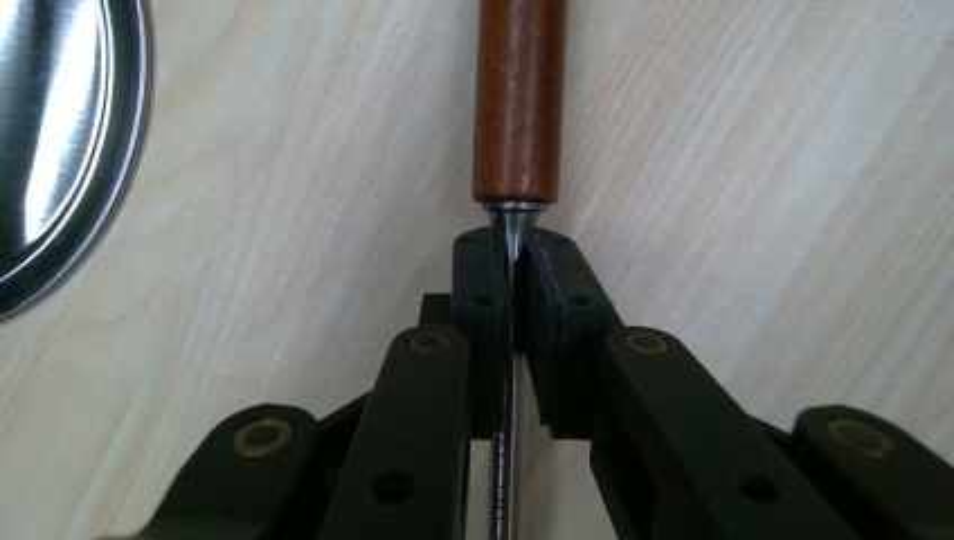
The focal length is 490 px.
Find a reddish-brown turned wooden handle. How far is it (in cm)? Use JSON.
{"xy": [518, 127], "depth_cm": 8.8}
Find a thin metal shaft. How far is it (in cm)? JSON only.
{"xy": [511, 214], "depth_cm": 9.5}
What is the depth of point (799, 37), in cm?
10.3
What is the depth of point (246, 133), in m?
0.118
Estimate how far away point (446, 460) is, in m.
0.054
